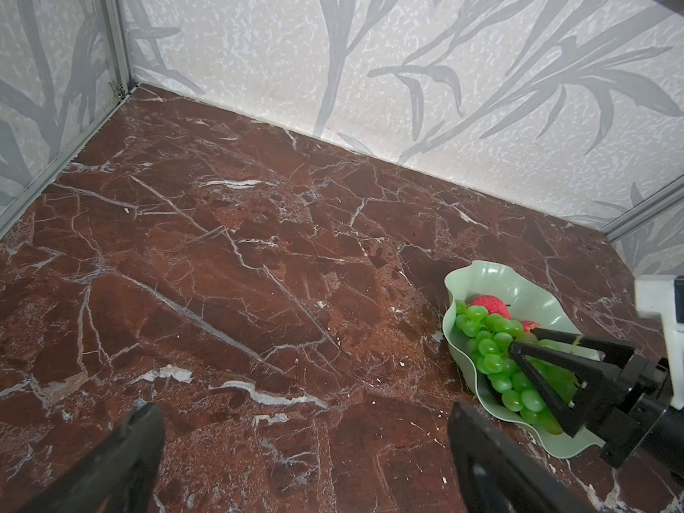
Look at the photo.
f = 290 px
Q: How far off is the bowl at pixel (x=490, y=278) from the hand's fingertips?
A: approximately 17.0 inches
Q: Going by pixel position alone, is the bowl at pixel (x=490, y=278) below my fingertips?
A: no
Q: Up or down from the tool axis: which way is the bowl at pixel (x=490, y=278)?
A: down
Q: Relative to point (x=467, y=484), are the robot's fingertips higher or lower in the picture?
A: higher
